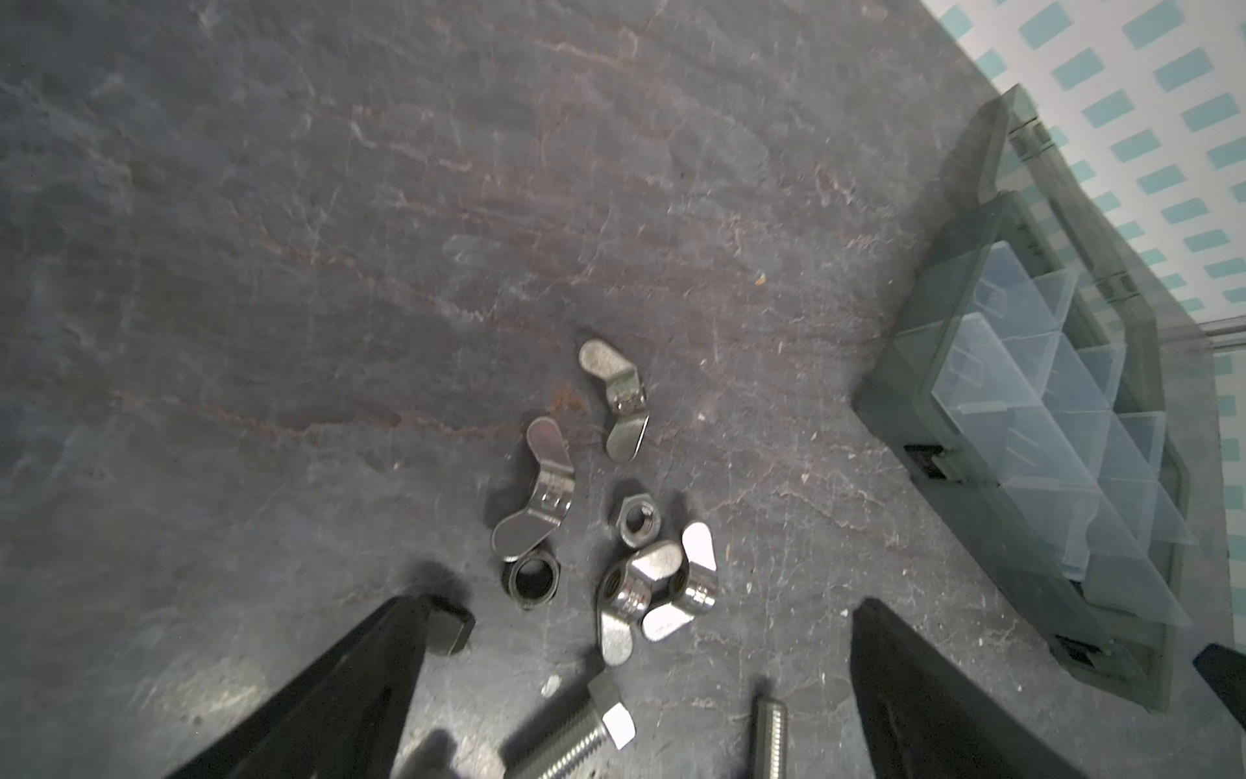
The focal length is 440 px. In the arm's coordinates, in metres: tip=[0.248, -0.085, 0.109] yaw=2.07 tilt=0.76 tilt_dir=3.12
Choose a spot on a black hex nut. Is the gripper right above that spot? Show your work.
Black hex nut: at (533, 580)
Going straight down, the gripper lands at: (532, 553)
Error right in the image: about 0.002 m
Error up in the image: about -0.011 m
Image right, in the arm's axes = (cos(yaw), sin(yaw)) = (cos(2.07), sin(2.07)) = (-0.479, 0.878)
Image up, in the arm's axes = (-sin(yaw), cos(yaw)) = (-0.878, -0.479)
Move = error right * image right + error up * image up = 0.002 * (-0.479, 0.878) + (-0.011) * (-0.878, -0.479) = (0.009, 0.007) m
New position = tip + move = (0.248, -0.085) + (0.009, 0.007) = (0.257, -0.078) m
Length of the move = sqrt(0.009^2 + 0.007^2) = 0.011 m
Lined up (within 0.02 m)? 0.011 < 0.02, so yes
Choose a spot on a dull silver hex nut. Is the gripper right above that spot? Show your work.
Dull silver hex nut: at (633, 523)
Going straight down, the gripper lands at: (532, 553)
Error right in the image: about 0.051 m
Error up in the image: about 0.005 m
Image right, in the arm's axes = (cos(yaw), sin(yaw)) = (cos(2.07), sin(2.07)) = (-0.479, 0.878)
Image up, in the arm's axes = (-sin(yaw), cos(yaw)) = (-0.878, -0.479)
Move = error right * image right + error up * image up = 0.051 * (-0.479, 0.878) + 0.005 * (-0.878, -0.479) = (-0.029, 0.042) m
New position = tip + move = (0.248, -0.085) + (-0.029, 0.042) = (0.219, -0.043) m
Length of the move = sqrt((-0.029)^2 + 0.042^2) = 0.051 m
Lined up (within 0.02 m)? 0.051 >= 0.02, so no
